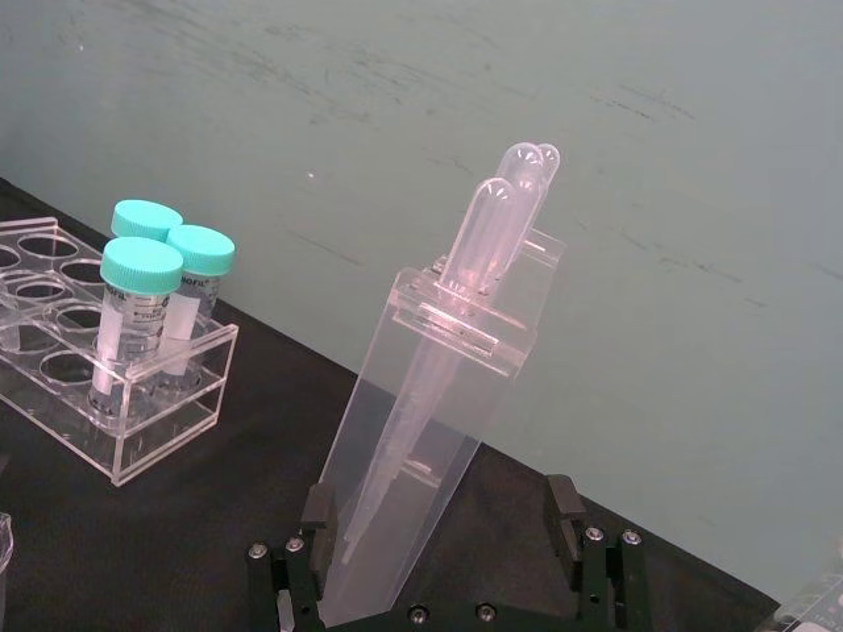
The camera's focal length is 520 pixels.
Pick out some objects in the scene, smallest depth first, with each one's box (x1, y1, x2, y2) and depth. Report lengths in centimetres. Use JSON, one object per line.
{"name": "plastic transfer pipette", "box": [342, 144, 560, 564], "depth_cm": 15.6}
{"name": "clear plastic pipette holder", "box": [320, 226, 564, 625], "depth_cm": 16.3}
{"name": "clear plastic container", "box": [90, 237, 183, 432], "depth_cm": 22.9}
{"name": "clear plastic container", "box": [159, 225, 236, 391], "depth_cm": 26.3}

